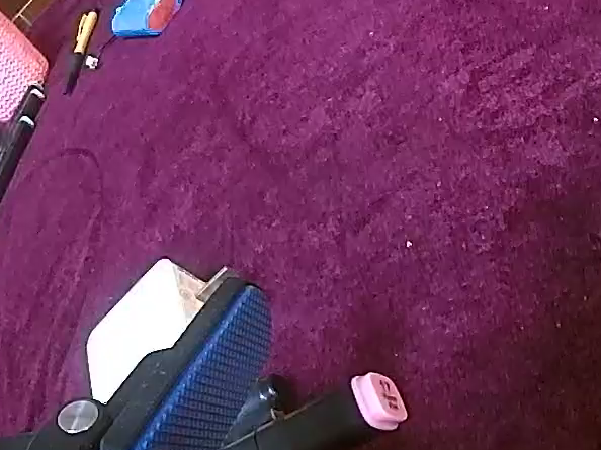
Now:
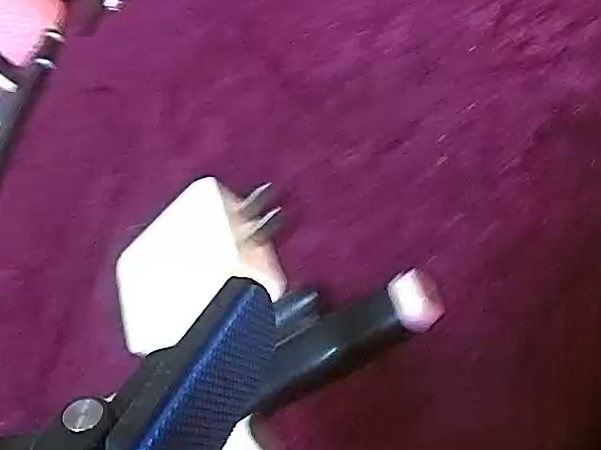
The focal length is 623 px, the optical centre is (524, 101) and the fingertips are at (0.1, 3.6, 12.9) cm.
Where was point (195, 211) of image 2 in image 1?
[159, 291]
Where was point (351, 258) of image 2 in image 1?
[315, 346]
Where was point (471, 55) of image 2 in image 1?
[443, 123]
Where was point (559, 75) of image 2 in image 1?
[534, 146]
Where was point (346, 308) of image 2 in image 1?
[308, 407]
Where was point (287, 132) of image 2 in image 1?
[256, 205]
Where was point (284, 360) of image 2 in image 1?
out of view
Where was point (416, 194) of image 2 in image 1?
[384, 277]
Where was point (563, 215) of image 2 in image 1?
[538, 306]
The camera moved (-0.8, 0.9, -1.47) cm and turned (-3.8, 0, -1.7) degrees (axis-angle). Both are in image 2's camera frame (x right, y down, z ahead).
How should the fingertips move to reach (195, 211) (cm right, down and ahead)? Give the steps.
Match in image 1: (159, 291)
Lens distortion: too large to triangulate
Depth: about 18.1 cm
Right of the camera: about -10.7 cm
Down from the camera: about 3.6 cm
Offset = (right, down, depth) - fingertips = (-10.7, 3.6, 18.1) - (0.1, 3.6, 12.9) = (-10.8, 0.0, 5.2) cm
Is that point where the fingertips would close? no
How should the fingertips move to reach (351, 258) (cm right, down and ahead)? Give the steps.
Match in image 1: (315, 346)
Lens distortion: too large to triangulate
Depth: about 17.7 cm
Right of the camera: about -5.2 cm
Down from the camera: about 4.7 cm
Offset = (right, down, depth) - fingertips = (-5.2, 4.7, 17.7) - (0.1, 3.6, 12.9) = (-5.3, 1.1, 4.8) cm
Is that point where the fingertips would close? no
